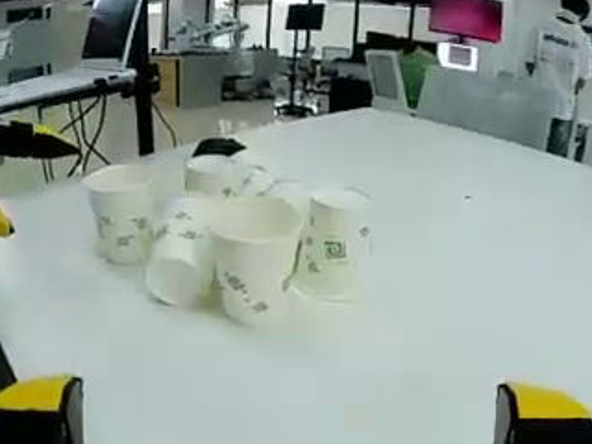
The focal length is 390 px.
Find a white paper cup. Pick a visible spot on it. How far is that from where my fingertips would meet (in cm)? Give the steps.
Where the fingertips would meet: at (318, 358), depth ≈ 12.8 cm
White paper cup: at (180, 272), depth ≈ 29.8 cm
Ahead = object depth − fingertip depth = 29.8 − 12.8 = 17.0 cm
Right of the fingertips ≈ -9.4 cm
Down from the fingertips ≈ 0.3 cm
Distance = √(ahead² + right² + down²) = √(17.0² + (-9.4)² + 0.3²) = 19.4 cm
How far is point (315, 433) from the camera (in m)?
0.206
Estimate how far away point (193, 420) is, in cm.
20.9
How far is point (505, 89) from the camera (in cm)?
102.4
